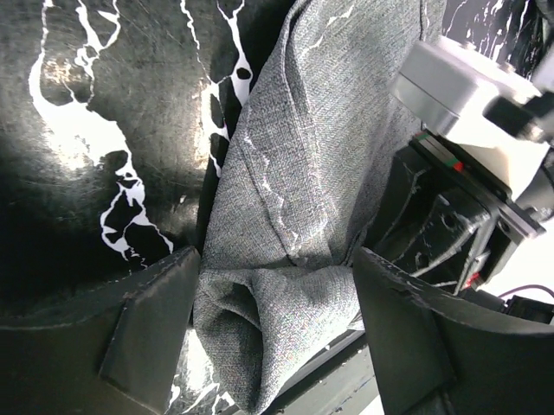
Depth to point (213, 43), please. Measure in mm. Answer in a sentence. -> Looking through the camera, point (213, 43) is about 125 mm away.
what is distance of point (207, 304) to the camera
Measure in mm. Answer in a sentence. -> Point (207, 304) sits 158 mm from the camera.
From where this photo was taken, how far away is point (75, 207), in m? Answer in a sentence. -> The camera sees point (75, 207) at a depth of 0.111 m.
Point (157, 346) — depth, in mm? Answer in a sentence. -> The distance from the camera to point (157, 346) is 106 mm.
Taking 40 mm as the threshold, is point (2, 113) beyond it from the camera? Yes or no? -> Yes
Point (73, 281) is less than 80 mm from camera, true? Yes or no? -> No
